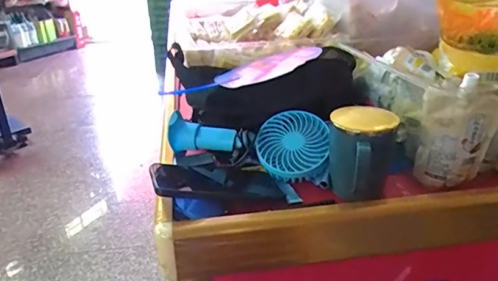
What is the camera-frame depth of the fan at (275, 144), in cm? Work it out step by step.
Edges: (169, 144), (329, 144)
Physical size across the view ≈ 22.8 cm
Apparent size = 329 - 169 = 160 px
Focal length ≈ 410 px
Depth = focal length * physical size / apparent size = 410 * 22.8 / 160 = 58.4 cm
